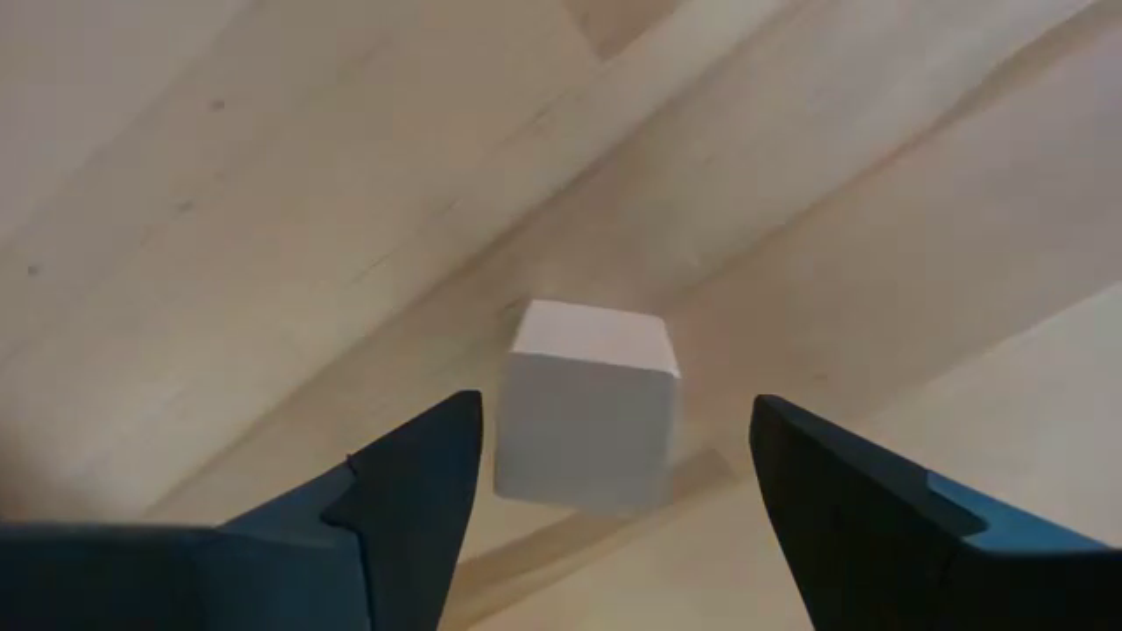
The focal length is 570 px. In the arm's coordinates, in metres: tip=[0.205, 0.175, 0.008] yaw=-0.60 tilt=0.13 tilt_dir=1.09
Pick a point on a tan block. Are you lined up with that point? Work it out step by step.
Tan block: pixel (582, 404)
Where the gripper would land: (618, 419)
Offset right in the image ≈ -0.007 m
Offset up in the image ≈ 0.009 m
Image right, in the arm's axes = (cos(yaw), sin(yaw)) = (cos(-0.60), sin(-0.60)) = (0.825, -0.565)
Image up, in the arm's axes = (-sin(yaw), cos(yaw)) = (0.565, 0.825)
Move = offset right × image right + offset up × image up = -0.007 × (0.825, -0.565) + 0.009 × (0.565, 0.825) = (-0.001, 0.011) m
New position = tip + move = (0.205, 0.175) + (-0.001, 0.011) = (0.204, 0.186) m
Length of the move = √((-0.001)² + 0.011²) = 0.011 m
Lined up (within 0.02 m)? 0.011 < 0.02, so yes
